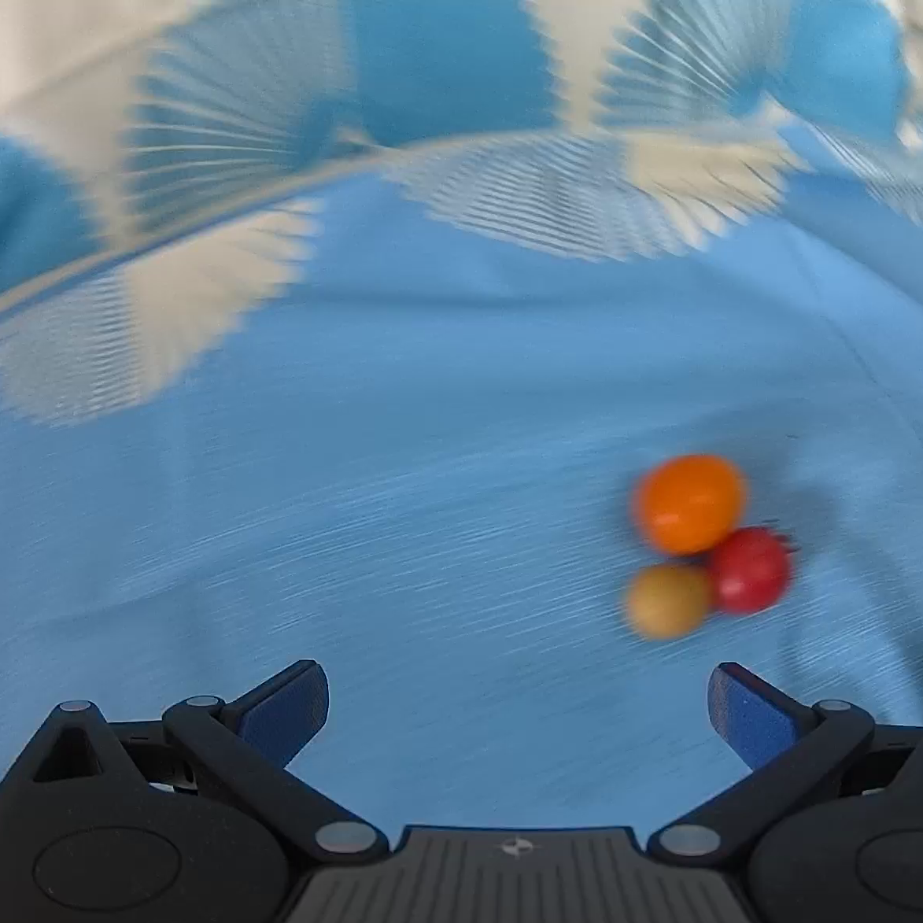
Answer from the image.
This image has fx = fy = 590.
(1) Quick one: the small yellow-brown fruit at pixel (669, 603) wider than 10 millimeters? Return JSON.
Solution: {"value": true}
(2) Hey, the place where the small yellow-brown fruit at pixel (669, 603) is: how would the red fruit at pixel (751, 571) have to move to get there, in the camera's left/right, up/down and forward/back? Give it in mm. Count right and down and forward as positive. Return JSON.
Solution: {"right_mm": -28, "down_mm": 10, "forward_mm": 1}
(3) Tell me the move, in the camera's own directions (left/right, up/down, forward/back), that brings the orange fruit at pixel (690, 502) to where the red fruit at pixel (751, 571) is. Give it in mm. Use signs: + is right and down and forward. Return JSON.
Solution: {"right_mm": 21, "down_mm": 23, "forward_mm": -3}
